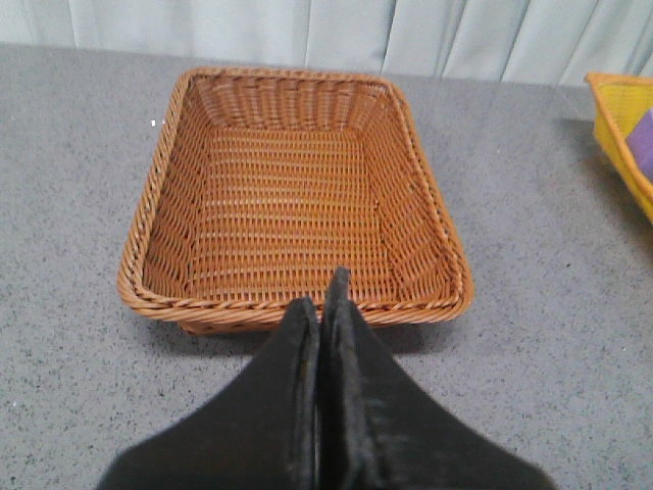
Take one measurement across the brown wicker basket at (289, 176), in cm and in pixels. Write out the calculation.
Real span ≈ 24.4 cm
Edges: (138, 203), (437, 190)
Span in pixels = √((437 − 138)² + (203 − 190)²) = 299 px
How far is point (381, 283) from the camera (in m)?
0.42
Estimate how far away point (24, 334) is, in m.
0.36
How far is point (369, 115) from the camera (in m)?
0.57
